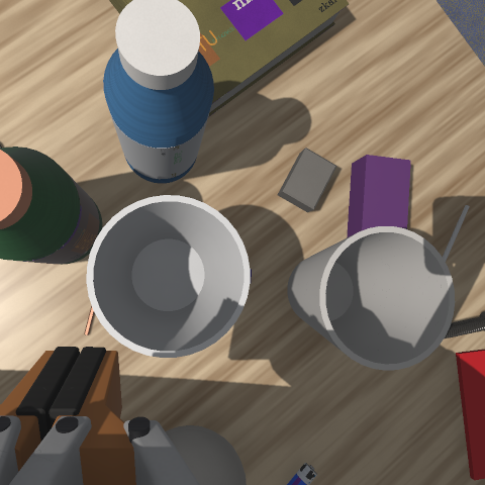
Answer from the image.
If the hand keeps moving straight where it points, how far until the fingertips are level with the cup seen at column 377, row 296? Roughly is fine. 15 centimetres
With respect to the gripper, is the bottle seen at column 159, row 89 located on the left or on the right? right
Depth to the bottle seen at column 159, row 89, please. Roughly is fine. 18 centimetres
Sideways move to line up with the cup seen at column 377, row 296, please. Roughly is fine. 14 centimetres to the right
Which is closer to the manipulator's fingertips, the block seen at column 307, row 180 or the point at column 370, row 11? the block seen at column 307, row 180
left or right for the bolt right
Question for the scene: gripper goes 8 centimetres ahead in its facing direction — is the bolt still beyond it? yes
